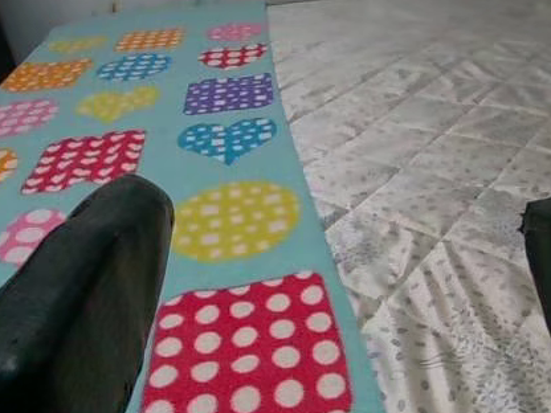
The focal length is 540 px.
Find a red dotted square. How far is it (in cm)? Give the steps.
Pixel: (248, 364)
Edge pixels: (148, 378), (342, 344)
Size in the image = √((342 − 148)² + (378 − 344)²) = 197 px
Real size ≈ 13.3 cm
Depth = focal length × real size ÷ size in the image = 540 × 13.3 ÷ 197 = 36.5 cm
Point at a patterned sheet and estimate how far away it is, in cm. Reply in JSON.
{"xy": [445, 109], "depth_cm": 70.3}
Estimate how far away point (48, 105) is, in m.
0.81
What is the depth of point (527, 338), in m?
0.37
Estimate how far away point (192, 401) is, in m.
0.34
